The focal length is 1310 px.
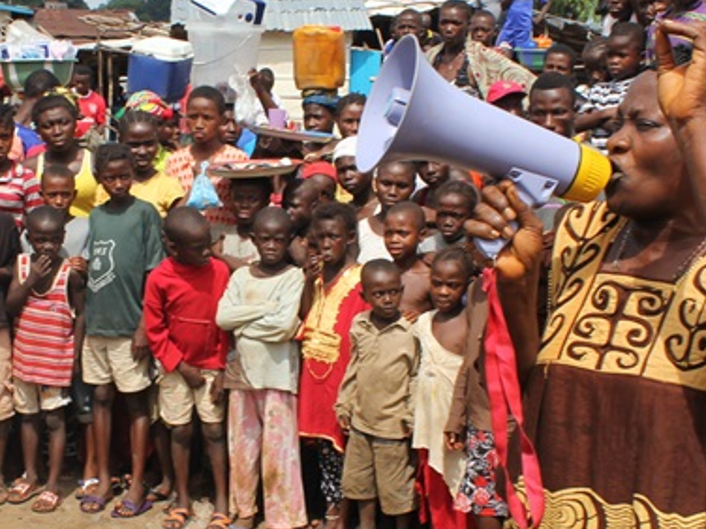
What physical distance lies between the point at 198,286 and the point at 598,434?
148 inches

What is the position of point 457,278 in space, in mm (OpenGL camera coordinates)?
(405, -56, -5246)

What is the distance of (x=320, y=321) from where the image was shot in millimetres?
5766

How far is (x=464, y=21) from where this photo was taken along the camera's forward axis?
30.1 feet

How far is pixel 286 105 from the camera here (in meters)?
18.8

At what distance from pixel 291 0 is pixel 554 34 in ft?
20.9

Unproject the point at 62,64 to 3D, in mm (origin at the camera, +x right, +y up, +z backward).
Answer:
(-2092, 1447, -9299)

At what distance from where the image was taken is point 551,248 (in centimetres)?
268

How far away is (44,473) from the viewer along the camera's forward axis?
659 cm

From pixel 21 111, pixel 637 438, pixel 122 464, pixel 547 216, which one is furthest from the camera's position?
pixel 21 111

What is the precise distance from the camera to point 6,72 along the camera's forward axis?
932 centimetres

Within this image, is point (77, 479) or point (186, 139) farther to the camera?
point (186, 139)

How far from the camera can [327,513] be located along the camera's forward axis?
19.3ft

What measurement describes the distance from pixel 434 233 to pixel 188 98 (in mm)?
2119

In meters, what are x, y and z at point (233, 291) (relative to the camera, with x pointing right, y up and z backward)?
(-0.54, -0.12, -5.86)

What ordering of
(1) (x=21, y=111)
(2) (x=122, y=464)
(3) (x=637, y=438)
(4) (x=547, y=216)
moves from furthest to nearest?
(1) (x=21, y=111)
(2) (x=122, y=464)
(4) (x=547, y=216)
(3) (x=637, y=438)

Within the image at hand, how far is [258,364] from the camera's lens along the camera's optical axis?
19.0ft

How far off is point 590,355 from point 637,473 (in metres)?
0.22

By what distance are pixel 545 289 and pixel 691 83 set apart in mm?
637

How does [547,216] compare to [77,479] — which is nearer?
[547,216]

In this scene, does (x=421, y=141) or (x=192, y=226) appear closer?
(x=421, y=141)

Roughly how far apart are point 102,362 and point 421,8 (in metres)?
13.6

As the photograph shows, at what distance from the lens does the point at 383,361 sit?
5.47m
